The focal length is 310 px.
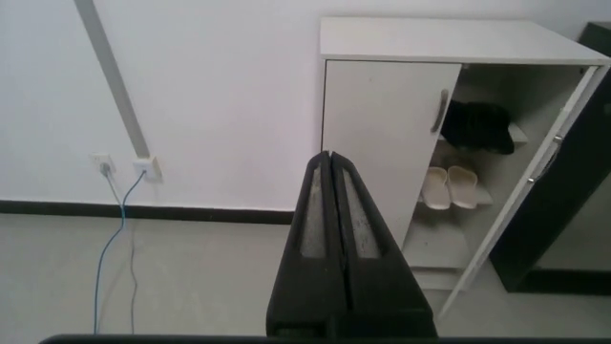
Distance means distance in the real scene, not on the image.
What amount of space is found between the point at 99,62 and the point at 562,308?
151.2cm

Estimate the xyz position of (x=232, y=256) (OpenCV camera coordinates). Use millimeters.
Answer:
(-246, 277, 1082)

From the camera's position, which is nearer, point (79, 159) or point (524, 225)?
point (524, 225)

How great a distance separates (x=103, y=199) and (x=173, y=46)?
685 mm

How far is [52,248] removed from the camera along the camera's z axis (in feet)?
3.614

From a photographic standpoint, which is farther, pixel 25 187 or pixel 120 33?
pixel 25 187

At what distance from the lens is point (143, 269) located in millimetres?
1051

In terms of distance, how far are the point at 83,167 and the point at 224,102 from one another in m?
0.576

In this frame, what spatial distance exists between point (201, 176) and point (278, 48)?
1.663 ft

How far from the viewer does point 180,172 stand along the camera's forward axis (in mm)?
1052

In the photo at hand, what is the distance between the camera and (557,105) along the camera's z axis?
23.89 inches

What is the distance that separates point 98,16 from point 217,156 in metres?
0.460

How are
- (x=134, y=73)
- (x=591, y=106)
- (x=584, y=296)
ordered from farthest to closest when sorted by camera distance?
(x=584, y=296) > (x=134, y=73) > (x=591, y=106)

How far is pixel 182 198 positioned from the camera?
44.57 inches

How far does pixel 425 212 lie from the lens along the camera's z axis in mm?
1046

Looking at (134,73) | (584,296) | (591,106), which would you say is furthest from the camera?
(584,296)

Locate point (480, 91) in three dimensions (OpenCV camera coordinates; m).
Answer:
(0.469, -0.224, 0.832)

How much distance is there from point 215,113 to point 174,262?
21.10 inches

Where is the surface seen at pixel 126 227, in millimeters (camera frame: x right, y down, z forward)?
(-656, 193, 1159)

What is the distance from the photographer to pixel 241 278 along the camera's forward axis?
1.026m

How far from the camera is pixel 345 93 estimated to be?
0.554 meters

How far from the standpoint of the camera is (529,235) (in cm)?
85.5

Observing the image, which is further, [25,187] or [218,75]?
[25,187]
